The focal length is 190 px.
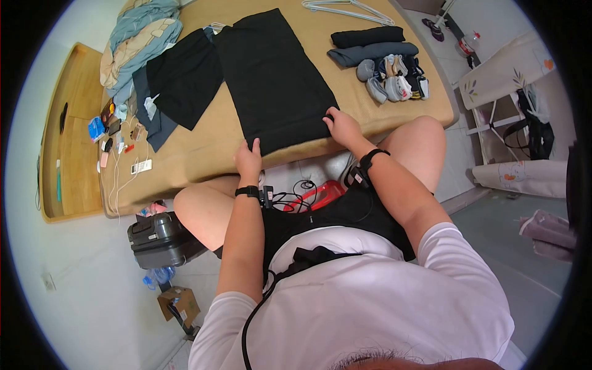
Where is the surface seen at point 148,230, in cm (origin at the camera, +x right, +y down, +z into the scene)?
(-54.5, 15.9, 54.4)

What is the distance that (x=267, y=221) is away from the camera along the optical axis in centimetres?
50.2

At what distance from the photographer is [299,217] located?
53.6 centimetres

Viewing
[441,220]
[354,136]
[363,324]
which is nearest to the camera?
[363,324]

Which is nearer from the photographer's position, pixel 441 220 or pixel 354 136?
pixel 441 220

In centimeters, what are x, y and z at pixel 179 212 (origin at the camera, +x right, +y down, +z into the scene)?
(-35.8, 7.5, 51.2)

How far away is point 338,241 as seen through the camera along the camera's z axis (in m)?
0.38

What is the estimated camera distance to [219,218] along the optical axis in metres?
0.50

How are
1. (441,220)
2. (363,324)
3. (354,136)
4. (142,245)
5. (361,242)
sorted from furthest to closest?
1. (142,245)
2. (354,136)
3. (361,242)
4. (441,220)
5. (363,324)

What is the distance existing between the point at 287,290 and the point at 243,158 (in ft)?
1.28

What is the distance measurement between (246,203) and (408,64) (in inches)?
29.19

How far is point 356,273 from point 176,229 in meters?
0.62

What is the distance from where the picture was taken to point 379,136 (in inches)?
22.73

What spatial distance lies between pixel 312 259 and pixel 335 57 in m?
0.63

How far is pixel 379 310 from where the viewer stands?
0.20 metres

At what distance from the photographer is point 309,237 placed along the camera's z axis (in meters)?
0.41

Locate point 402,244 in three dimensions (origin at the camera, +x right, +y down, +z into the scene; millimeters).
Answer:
(274, 143, 408)

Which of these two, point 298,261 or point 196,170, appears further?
point 196,170

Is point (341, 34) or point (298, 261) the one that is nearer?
point (298, 261)

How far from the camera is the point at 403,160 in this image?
0.41 metres

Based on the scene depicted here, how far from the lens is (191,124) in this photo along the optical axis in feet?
2.03

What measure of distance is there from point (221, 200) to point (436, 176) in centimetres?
60.3

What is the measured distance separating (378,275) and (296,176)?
78.3 cm
